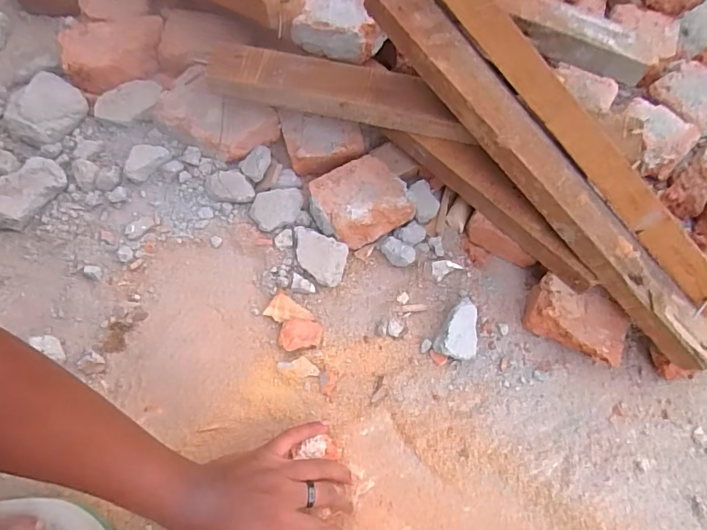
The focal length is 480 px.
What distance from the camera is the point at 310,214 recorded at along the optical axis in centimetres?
64.0

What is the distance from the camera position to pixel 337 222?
1.962 feet

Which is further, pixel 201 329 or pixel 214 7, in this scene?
pixel 214 7

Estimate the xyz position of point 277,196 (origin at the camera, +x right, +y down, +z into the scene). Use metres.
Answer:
(-0.099, -0.088, 0.627)

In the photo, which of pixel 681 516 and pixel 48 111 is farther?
pixel 48 111

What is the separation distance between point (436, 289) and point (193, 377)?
12.27 inches

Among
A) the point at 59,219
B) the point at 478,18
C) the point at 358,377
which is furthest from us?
the point at 59,219

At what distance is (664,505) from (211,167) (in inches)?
26.38

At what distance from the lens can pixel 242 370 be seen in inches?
22.37

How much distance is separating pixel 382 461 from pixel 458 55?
0.44m

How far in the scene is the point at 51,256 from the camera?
0.61 m

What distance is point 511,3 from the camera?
0.58m

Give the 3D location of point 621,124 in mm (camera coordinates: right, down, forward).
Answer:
(305, -160, 550)

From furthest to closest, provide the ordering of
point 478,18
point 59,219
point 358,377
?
1. point 59,219
2. point 358,377
3. point 478,18

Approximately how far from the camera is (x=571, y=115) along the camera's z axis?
0.48 m

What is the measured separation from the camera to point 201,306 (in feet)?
1.95

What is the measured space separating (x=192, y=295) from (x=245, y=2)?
375mm

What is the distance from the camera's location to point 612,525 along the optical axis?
1.669ft

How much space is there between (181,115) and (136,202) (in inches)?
5.21

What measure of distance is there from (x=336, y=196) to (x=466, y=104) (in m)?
0.19

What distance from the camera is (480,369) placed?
0.57 meters

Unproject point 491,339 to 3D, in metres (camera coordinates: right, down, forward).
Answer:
(0.167, 0.090, 0.586)

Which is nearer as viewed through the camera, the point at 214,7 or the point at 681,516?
the point at 681,516
